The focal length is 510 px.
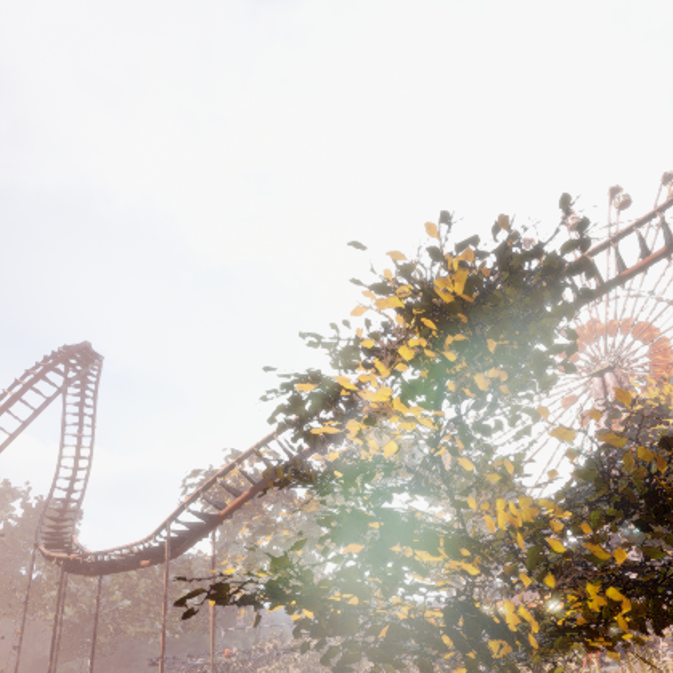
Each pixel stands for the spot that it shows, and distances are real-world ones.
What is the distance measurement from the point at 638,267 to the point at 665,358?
1493 inches

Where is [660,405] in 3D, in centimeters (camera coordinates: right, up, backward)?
(2204, -493, -3447)

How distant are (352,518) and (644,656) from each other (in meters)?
51.5

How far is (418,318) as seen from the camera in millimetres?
5904

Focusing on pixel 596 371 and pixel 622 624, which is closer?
pixel 622 624

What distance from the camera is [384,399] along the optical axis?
18.1 feet

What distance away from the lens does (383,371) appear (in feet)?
18.7

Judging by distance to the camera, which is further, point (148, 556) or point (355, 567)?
point (148, 556)

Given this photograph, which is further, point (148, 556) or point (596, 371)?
point (596, 371)

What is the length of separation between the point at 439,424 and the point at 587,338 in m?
57.8

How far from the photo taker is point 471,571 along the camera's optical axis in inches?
147

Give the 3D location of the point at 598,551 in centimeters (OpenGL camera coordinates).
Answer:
(228, -189, -425)

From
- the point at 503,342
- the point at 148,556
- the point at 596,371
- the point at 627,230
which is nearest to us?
the point at 503,342

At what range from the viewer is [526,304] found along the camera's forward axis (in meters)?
6.07

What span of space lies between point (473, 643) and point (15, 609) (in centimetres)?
8798

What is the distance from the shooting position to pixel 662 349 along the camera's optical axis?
50359 millimetres

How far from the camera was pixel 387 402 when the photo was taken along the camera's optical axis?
5.71 meters

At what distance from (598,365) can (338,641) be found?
140 feet

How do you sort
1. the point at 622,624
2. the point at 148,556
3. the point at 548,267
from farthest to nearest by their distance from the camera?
the point at 148,556 → the point at 548,267 → the point at 622,624

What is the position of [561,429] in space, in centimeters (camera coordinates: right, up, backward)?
(206, -88, -463)

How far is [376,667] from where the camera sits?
4.09 m

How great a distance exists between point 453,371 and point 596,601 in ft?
9.18

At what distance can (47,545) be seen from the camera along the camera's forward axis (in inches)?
1268
